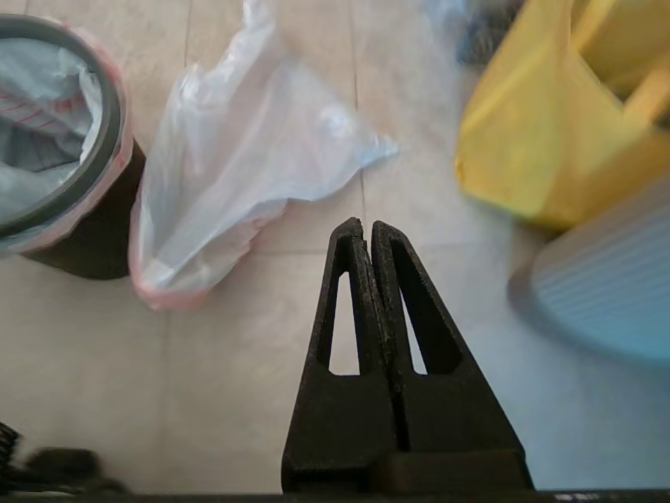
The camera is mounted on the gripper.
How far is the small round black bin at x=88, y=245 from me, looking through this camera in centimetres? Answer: 55.3cm
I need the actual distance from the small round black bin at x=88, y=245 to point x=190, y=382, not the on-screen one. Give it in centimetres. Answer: 23.8cm
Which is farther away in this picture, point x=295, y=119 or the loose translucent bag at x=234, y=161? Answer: point x=295, y=119
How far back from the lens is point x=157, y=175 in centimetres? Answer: 51.9cm
